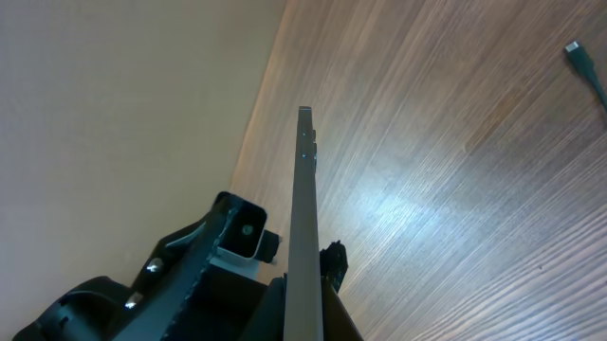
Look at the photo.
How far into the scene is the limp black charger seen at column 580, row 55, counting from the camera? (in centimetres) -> That's 29.4cm.
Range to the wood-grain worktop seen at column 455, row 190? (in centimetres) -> Roughly 40.1cm.
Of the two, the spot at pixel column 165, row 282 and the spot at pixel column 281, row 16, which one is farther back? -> It would be the spot at pixel column 281, row 16.
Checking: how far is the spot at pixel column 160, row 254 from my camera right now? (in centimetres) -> Depth: 16.3cm.
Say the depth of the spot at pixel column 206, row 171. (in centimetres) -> Roughly 69.6cm.
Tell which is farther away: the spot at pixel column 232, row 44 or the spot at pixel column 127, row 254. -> The spot at pixel column 127, row 254 is the farther one.
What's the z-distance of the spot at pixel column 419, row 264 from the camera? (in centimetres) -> Around 45.9cm.
